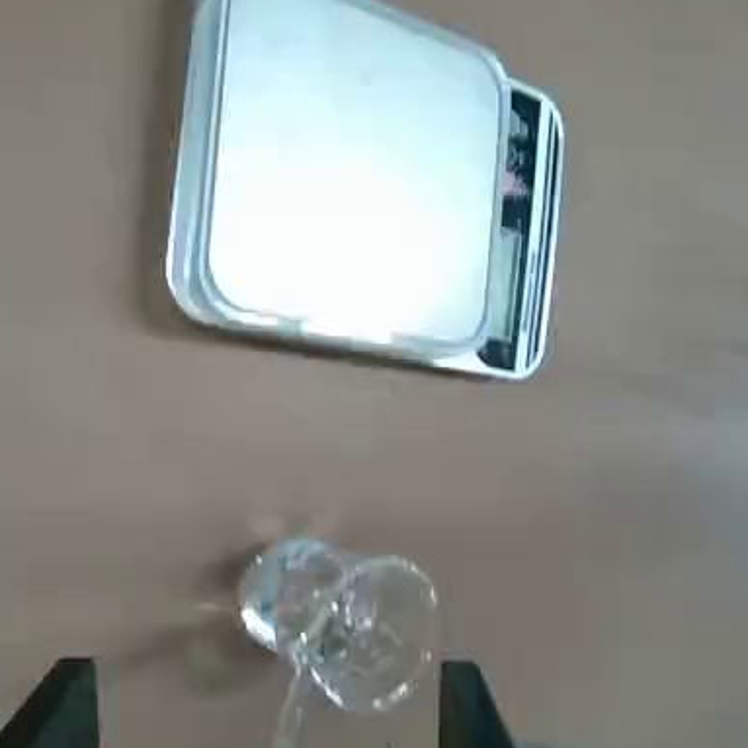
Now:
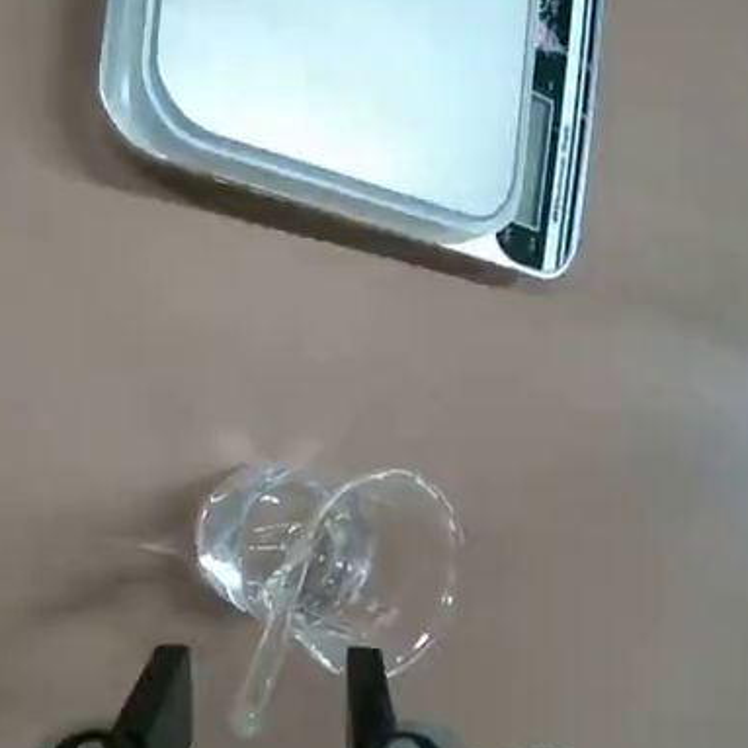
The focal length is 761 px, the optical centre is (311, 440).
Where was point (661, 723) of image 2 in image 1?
[632, 735]
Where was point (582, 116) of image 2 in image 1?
[547, 242]
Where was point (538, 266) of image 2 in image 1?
[510, 369]
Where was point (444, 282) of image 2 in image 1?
[434, 383]
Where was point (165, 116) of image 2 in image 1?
[213, 297]
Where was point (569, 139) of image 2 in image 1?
[535, 263]
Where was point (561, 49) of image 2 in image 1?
[527, 192]
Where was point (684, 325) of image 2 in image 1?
[646, 396]
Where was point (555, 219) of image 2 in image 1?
[525, 329]
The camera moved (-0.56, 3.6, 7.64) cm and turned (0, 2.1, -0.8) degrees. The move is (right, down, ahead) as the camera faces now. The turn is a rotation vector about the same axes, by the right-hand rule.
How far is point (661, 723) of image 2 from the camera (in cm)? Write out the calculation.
Match in image 1: (632, 735)
Lens distortion: small
Corrected for the turn = (632, 735) rotated by (0, -2.1, 0.8) degrees = (596, 735)
Shift in x = 596 - 661 = -65 px
Pixels from centre = 596 - 311 = 285 px
Depth = (focal length * move right - pixels from centre * move ahead) / shift = (761 * (-0.56) - 285 * 7.64) / (-65) = (-426.16 - 2177.4) / (-65) = -2603.56 / (-65) = 40.1 cm
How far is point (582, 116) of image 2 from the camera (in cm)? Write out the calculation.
Match in image 1: (547, 242)
Lens distortion: small
Corrected for the turn = (547, 242) rotated by (0, -2.1, 0.8) degrees = (519, 247)
Shift in y = 247 - 116 = 131 px
Pixels from centre = 247 - 440 = -193 px
Depth = (focal length * move down - pixels from centre * move ahead) / shift = (761 * 3.6 - (-193) * 7.64) / 131 = (2739.6 - (-1474.52)) / 131 = 4214.12 / 131 = 32.2 cm
